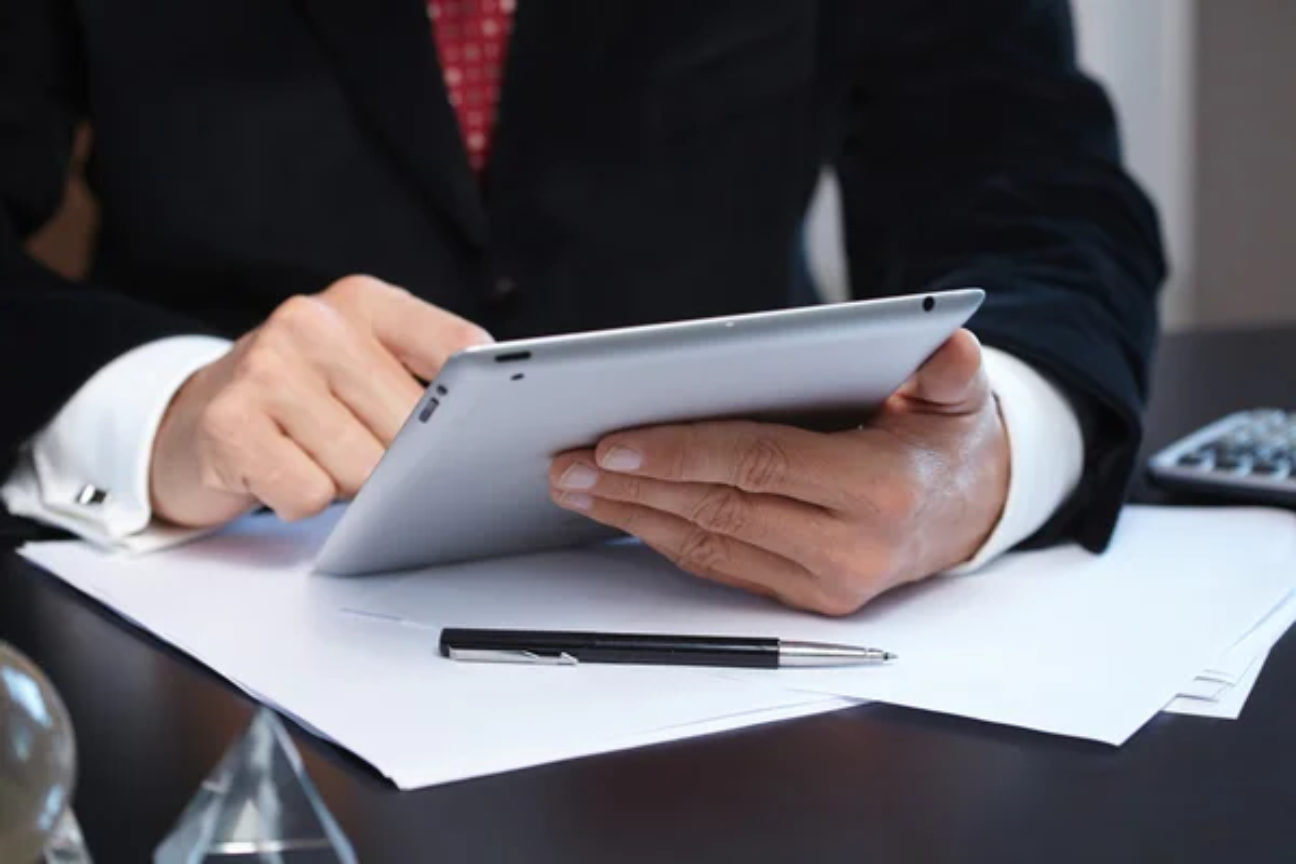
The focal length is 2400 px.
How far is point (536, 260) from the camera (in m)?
1.137
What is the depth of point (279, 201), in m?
1.112
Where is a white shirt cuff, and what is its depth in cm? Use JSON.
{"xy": [1031, 452], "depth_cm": 83.4}
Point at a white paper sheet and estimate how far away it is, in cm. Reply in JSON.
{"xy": [392, 662], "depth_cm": 72.6}
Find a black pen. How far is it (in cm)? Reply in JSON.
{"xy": [649, 649], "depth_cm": 72.3}
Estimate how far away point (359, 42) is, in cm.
107.7
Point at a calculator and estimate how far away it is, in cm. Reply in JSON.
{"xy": [1234, 459], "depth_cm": 92.1}
